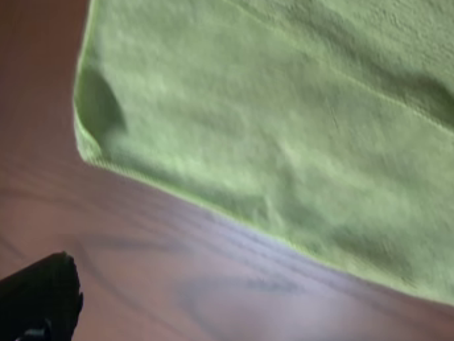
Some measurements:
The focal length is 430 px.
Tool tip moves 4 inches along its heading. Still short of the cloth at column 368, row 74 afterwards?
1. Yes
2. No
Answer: 1
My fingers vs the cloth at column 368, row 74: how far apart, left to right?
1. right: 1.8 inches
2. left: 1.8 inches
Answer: 1
